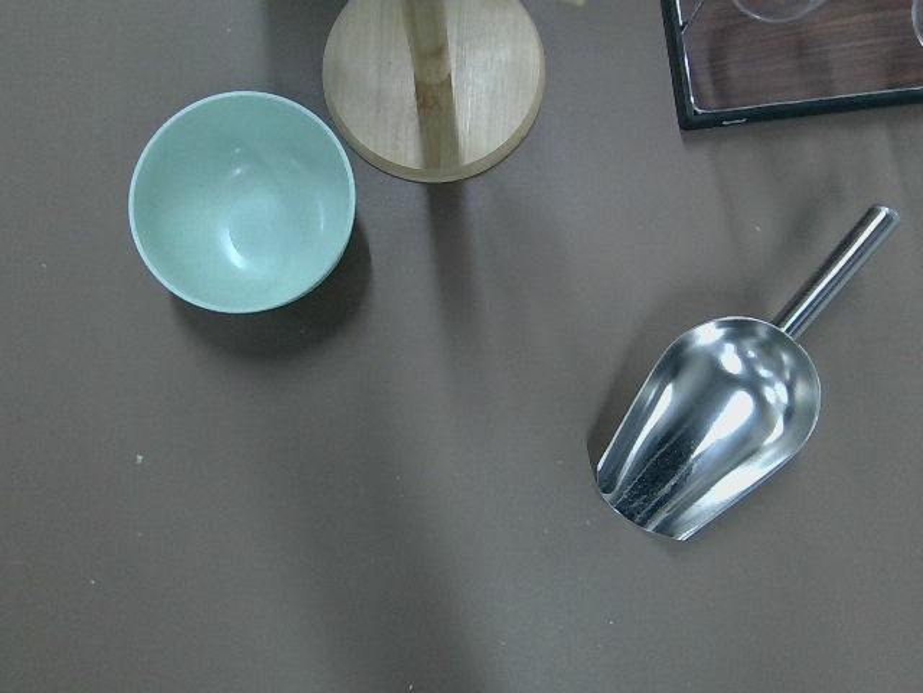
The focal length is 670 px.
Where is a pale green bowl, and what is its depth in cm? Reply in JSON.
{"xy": [241, 195], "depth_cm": 44.0}
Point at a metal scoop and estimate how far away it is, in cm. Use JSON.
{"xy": [726, 407], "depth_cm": 41.1}
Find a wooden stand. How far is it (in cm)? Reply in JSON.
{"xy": [434, 83], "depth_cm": 44.0}
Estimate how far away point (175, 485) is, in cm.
43.6
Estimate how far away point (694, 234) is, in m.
0.45
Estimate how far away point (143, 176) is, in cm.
39.8
